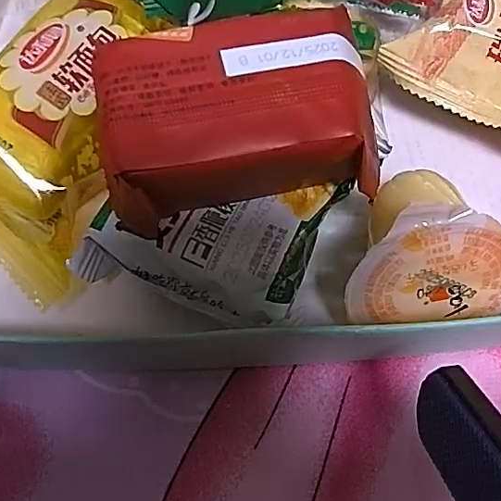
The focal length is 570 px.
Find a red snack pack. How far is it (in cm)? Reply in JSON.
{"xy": [232, 113], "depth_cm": 12.8}
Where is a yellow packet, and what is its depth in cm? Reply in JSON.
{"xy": [1, 141], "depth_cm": 14.7}
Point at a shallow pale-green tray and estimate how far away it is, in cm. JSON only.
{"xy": [75, 346], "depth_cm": 13.6}
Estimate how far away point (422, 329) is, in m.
0.13
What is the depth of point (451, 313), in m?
0.13
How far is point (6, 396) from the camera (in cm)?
15.0
